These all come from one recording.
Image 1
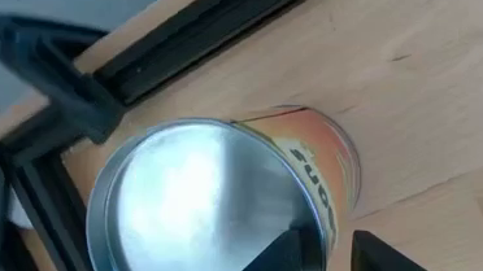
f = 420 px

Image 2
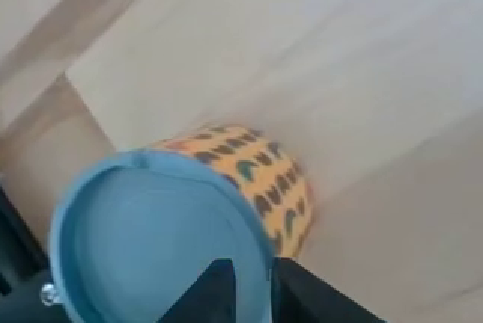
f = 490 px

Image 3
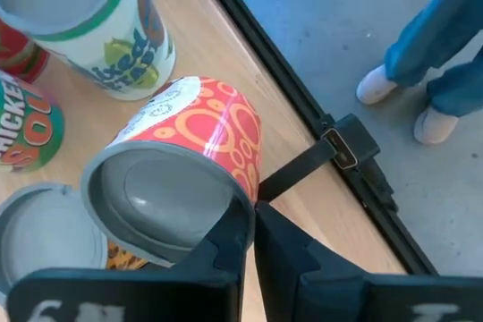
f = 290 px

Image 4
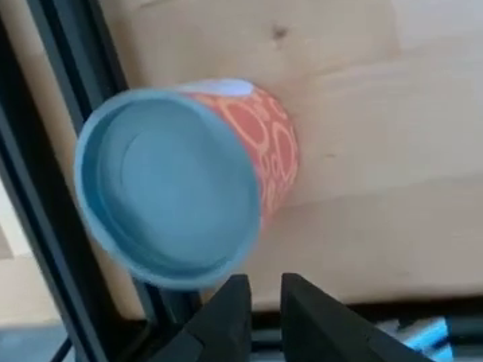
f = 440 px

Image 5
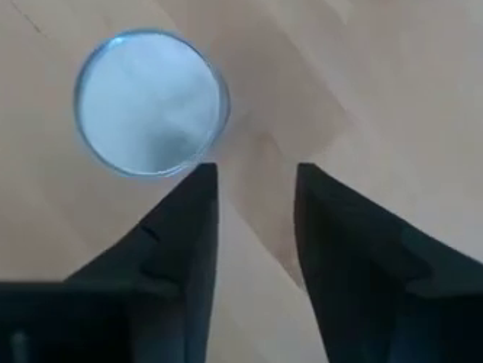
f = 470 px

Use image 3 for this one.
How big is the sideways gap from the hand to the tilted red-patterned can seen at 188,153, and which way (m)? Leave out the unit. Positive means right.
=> -0.021
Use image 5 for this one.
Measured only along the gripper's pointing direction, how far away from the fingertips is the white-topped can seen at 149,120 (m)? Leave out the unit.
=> 0.101
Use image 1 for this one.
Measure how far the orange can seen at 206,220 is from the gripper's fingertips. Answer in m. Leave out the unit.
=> 0.033
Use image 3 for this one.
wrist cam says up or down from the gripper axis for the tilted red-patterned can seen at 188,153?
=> up
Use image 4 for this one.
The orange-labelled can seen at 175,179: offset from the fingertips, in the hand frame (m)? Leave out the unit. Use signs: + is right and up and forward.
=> [-0.025, 0.017, 0.047]
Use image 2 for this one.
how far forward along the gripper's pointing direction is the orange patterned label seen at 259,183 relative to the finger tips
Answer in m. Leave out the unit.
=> 0.030
